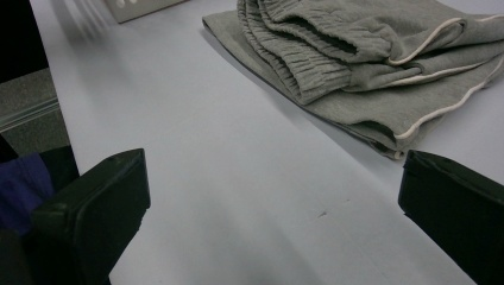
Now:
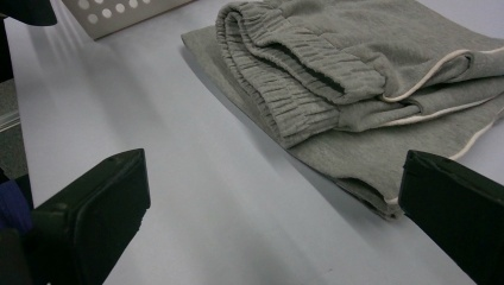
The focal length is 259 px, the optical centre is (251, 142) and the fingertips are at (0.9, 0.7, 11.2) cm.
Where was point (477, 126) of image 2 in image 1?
[471, 83]
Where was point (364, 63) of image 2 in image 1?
[371, 33]
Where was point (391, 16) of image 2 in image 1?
[392, 1]
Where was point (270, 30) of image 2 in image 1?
[286, 9]
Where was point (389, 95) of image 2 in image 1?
[394, 58]
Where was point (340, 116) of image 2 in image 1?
[352, 75]
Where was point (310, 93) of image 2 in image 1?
[325, 56]
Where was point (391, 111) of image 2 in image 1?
[395, 72]
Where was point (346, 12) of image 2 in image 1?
out of view
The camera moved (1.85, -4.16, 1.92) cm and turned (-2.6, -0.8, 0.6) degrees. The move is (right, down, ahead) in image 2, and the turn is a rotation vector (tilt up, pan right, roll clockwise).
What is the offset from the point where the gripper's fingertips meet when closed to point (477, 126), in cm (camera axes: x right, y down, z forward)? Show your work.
Same point in image 1: (471, 83)
Lens distortion: small
Without the rotation = (471, 83) rotated by (2.6, 0.8, -0.6) degrees = (479, 67)
Shift in y = 67 − 126 = -59 px
Pixels from centre = 67 − 142 = -75 px
Depth = (focal length × move down − pixels from centre × move ahead) / shift = (259 × (-4.16) − (-75) × 1.92) / (-59) = (-1077.44 − (-144)) / (-59) = -933.44 / (-59) = 15.8 cm
Right of the camera = (x − centre x) × depth / focal length = (477 − 251) × 15.8 / 259 = 13.8 cm
Down from the camera = (y − centre y) × depth / focal length = (126 − 142) × 15.8 / 259 = -1.0 cm
Offset = (right, down, depth) − fingertips = (13.8, -1.0, 15.8) − (0.9, 0.7, 11.2) = (12.9, -1.7, 4.6) cm
Between the fingers? no
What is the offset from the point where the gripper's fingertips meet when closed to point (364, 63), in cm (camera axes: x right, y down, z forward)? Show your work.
Same point in image 1: (371, 33)
Lens distortion: small
Without the rotation = (371, 33) rotated by (2.6, 0.8, -0.6) degrees = (377, 17)
Shift in y = 17 − 63 = -46 px
Pixels from centre = 17 − 142 = -125 px
Depth = (focal length × move down − pixels from centre × move ahead) / shift = (259 × (-4.16) − (-125) × 1.92) / (-46) = (-1077.44 − (-240)) / (-46) = -837.44 / (-46) = 18.2 cm
Right of the camera = (x − centre x) × depth / focal length = (364 − 251) × 18.2 / 259 = 7.9 cm
Down from the camera = (y − centre y) × depth / focal length = (63 − 142) × 18.2 / 259 = -5.6 cm
Offset = (right, down, depth) − fingertips = (7.9, -5.6, 18.2) − (0.9, 0.7, 11.2) = (7.0, -6.3, 7.0) cm
Between the fingers? no
